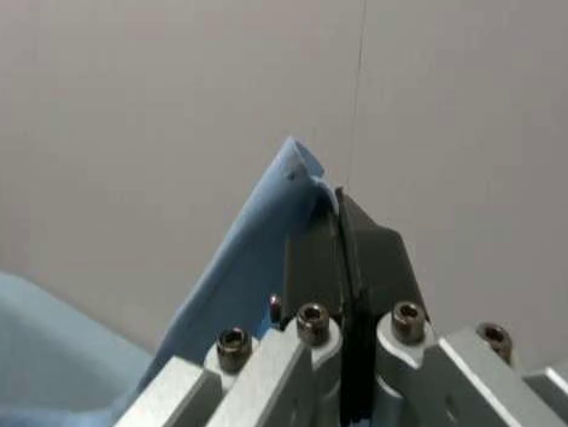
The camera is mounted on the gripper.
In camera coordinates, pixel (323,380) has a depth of 8.7 centimetres.
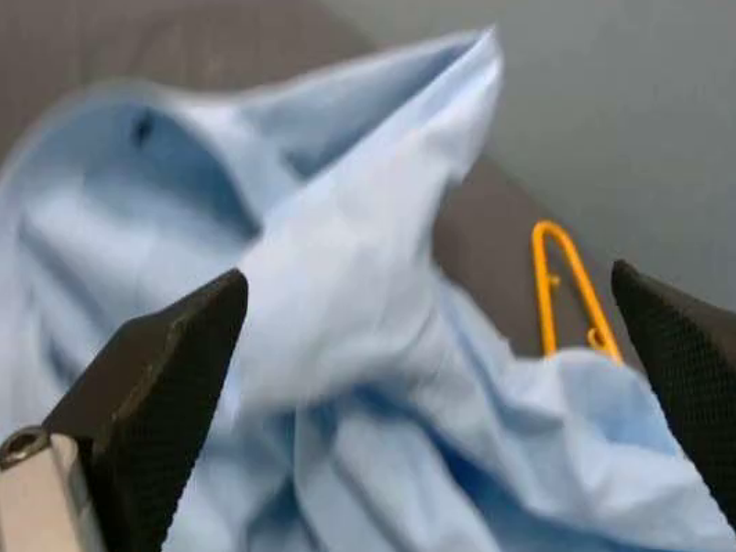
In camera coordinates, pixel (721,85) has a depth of 41.6 centimetres.
